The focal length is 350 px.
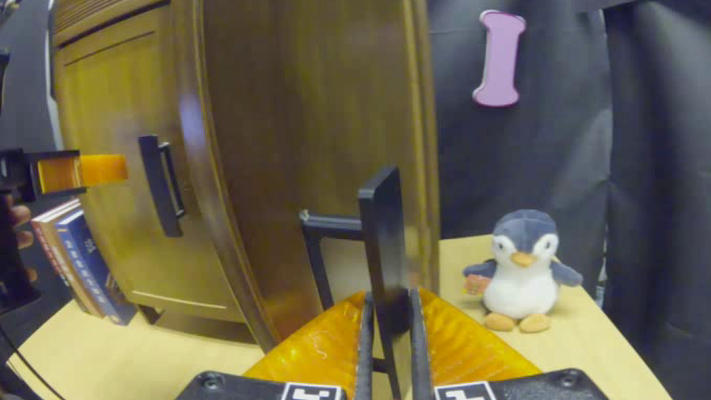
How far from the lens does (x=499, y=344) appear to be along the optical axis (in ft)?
0.297

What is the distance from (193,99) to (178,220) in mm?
319

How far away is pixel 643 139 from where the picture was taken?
622 mm

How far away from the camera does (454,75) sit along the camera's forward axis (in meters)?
0.896

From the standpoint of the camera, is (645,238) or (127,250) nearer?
(127,250)

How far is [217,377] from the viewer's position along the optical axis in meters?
0.072

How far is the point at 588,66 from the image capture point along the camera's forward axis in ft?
2.569

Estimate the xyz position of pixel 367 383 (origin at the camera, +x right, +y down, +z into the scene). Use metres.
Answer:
(0.002, 0.058, 0.080)

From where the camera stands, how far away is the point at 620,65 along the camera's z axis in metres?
0.637

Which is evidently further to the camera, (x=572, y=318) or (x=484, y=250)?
(x=484, y=250)

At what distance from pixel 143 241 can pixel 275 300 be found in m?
0.398

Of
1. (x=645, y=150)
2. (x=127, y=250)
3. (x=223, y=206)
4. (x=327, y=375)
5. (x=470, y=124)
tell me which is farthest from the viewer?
(x=470, y=124)

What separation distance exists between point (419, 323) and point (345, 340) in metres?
0.027

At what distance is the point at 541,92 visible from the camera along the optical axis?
86.4 centimetres

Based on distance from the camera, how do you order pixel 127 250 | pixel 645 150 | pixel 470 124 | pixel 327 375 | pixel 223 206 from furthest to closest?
pixel 470 124
pixel 645 150
pixel 127 250
pixel 223 206
pixel 327 375

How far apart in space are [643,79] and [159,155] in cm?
99.3

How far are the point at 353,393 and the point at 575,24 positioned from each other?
3.798 feet

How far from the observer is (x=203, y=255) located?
43.9 cm

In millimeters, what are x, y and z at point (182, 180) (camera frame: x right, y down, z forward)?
(-219, -22, 387)

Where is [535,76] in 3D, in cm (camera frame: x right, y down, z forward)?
(54.4, -41.5, 84.9)

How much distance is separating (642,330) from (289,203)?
107.0cm

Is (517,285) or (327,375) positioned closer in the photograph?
(327,375)

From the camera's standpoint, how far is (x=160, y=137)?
36.3 centimetres
